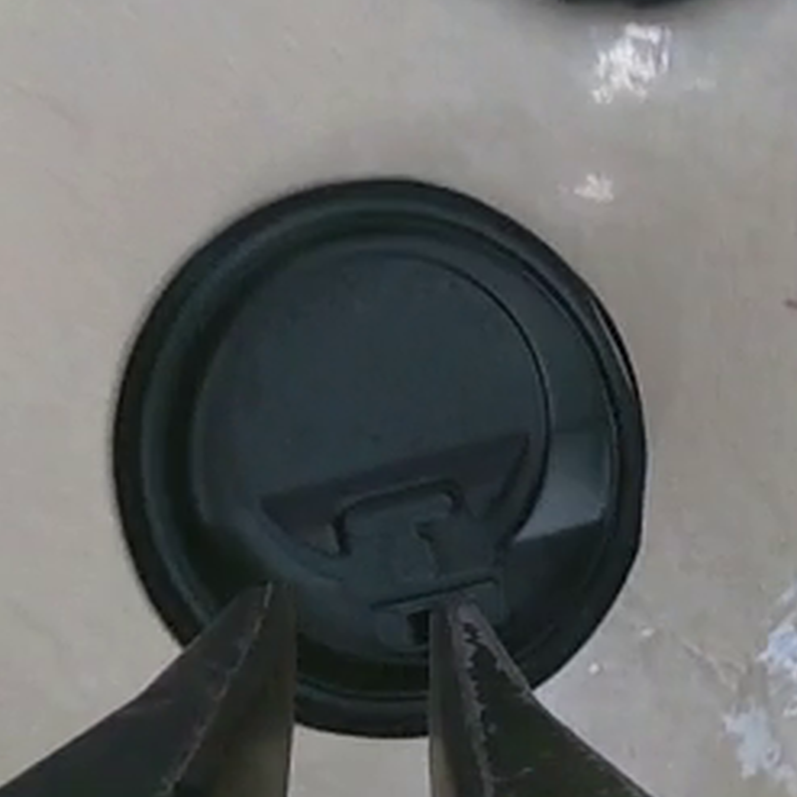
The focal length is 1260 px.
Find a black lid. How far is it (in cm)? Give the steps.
Pixel: (382, 417)
Endpoints: (159, 305), (607, 604)
Size in pixels = √((607 − 159)² + (604 − 305)²) = 539 px
Physical size ≈ 9.4 cm
Distance = focal length × physical size ÷ size in pixels = 1260 × 9.4 ÷ 539 = 22.0 cm
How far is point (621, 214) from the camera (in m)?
0.22
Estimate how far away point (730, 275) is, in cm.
21.7
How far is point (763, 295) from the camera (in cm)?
21.7
